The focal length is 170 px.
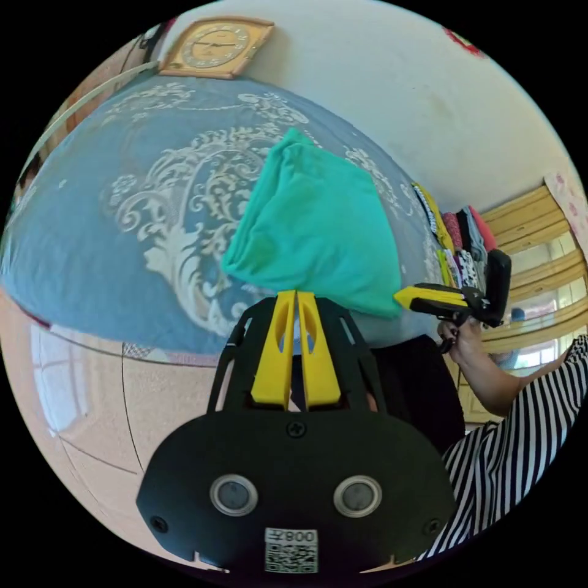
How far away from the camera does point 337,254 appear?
0.241 metres

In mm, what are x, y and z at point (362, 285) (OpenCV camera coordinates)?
(107, -21, 262)

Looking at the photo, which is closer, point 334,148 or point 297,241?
point 297,241

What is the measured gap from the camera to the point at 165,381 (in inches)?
21.58

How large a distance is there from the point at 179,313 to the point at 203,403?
0.687 metres

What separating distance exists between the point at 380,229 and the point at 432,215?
811 mm

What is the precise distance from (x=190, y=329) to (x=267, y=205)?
18.0cm

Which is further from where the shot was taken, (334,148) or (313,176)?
(334,148)

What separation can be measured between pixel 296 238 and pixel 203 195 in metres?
0.153

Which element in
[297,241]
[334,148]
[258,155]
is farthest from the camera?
[334,148]

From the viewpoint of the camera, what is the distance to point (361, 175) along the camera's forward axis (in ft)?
1.209

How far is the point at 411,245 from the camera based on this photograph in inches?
20.42

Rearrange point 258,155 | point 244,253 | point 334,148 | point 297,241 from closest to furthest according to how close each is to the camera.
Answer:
point 244,253, point 297,241, point 258,155, point 334,148

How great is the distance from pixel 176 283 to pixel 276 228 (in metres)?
0.137

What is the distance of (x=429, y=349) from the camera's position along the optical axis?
38.3cm

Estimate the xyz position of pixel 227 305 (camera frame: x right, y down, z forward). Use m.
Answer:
(-0.081, 0.009, 0.194)

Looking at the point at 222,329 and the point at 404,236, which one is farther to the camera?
the point at 404,236

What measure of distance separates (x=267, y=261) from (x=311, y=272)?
60mm

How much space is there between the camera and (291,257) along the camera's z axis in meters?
0.205

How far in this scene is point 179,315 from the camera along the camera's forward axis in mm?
166

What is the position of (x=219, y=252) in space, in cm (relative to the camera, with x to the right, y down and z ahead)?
(-9.8, -5.9, 20.2)

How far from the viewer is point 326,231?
0.783 feet

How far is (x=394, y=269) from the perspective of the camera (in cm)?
32.0
